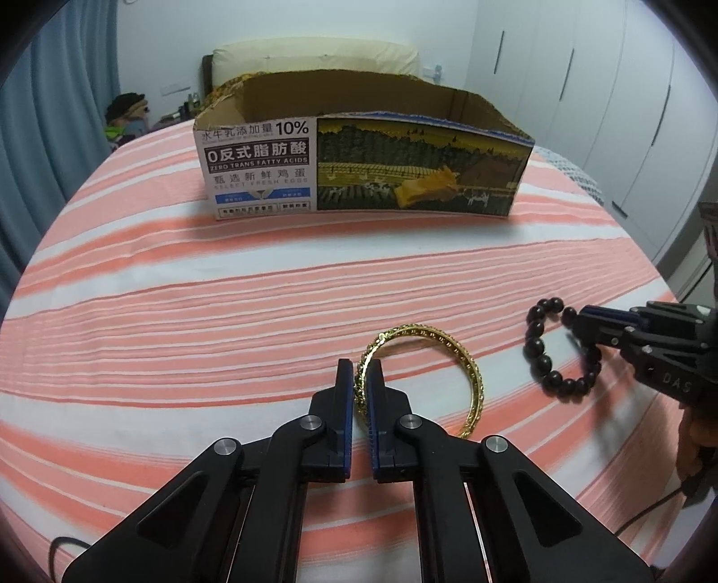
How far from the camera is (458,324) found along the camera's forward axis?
0.519 ft

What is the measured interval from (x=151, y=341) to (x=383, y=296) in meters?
0.146

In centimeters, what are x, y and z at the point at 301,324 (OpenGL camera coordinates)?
(-3.0, -1.5, -15.0)

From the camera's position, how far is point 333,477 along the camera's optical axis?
0.067m

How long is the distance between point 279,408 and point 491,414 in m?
0.107

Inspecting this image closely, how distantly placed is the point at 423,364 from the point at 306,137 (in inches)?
6.32

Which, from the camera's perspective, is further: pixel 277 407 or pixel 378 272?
pixel 378 272

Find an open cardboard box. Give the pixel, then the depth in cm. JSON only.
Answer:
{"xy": [368, 169], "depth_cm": 19.0}

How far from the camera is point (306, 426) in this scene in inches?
3.01

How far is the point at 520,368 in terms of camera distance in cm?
14.1

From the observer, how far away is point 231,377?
0.126 m

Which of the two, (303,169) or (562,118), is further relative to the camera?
(562,118)

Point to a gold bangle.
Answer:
(471, 375)

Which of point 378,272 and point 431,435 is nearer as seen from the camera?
point 431,435

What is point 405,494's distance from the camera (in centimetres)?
9.8

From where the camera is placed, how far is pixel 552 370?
14.0 centimetres

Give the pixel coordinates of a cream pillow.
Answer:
(315,57)

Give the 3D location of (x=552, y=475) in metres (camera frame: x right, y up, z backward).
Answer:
(0.106, -0.097, -0.098)

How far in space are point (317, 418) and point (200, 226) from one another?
191 millimetres

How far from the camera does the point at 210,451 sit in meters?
0.063
